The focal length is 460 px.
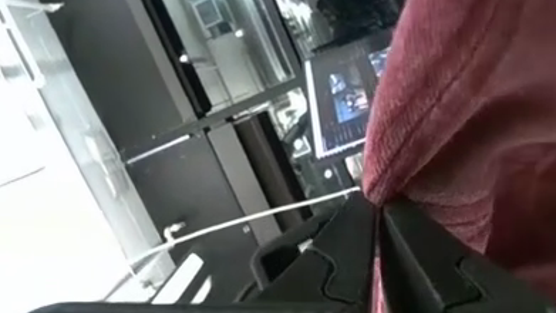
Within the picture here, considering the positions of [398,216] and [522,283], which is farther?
[398,216]

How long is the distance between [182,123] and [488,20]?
9.957 ft

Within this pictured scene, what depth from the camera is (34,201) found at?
2.63 m

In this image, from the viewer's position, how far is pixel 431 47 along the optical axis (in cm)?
9.5

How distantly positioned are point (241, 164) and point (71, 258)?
3.656 feet

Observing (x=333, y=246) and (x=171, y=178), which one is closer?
(x=333, y=246)

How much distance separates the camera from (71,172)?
2.83 meters

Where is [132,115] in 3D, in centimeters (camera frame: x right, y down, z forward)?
(-92.2, -26.6, 308.5)

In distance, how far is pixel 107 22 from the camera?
2921 millimetres

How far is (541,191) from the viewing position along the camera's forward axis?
0.13 meters

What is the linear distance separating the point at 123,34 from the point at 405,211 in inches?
122.11

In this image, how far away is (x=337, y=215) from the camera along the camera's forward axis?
0.09 metres

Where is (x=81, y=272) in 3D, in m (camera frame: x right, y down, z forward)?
(-1.096, 0.651, 2.785)

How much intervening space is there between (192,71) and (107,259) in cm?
126.8

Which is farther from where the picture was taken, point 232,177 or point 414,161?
point 232,177

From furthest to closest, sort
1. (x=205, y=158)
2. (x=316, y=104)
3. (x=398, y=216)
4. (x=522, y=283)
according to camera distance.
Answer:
(x=205, y=158) > (x=316, y=104) > (x=398, y=216) > (x=522, y=283)

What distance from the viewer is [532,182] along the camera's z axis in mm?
129

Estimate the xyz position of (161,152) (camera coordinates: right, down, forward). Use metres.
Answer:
(-0.765, -0.029, 3.189)

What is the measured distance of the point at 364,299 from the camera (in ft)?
0.20

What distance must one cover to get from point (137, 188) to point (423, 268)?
334.7cm

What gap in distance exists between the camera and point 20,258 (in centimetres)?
250.8

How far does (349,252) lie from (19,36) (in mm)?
3032

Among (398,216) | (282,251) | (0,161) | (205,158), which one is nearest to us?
(398,216)
